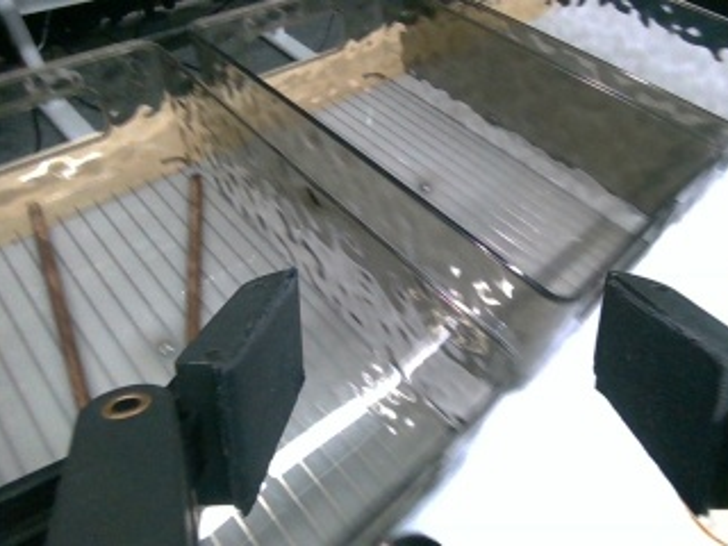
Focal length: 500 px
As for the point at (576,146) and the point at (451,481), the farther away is the point at (576,146).
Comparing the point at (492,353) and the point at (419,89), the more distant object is the point at (419,89).
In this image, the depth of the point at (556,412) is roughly 22.5 cm.
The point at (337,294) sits 24.5 cm from the camera.
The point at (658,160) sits 28.1 cm from the camera.
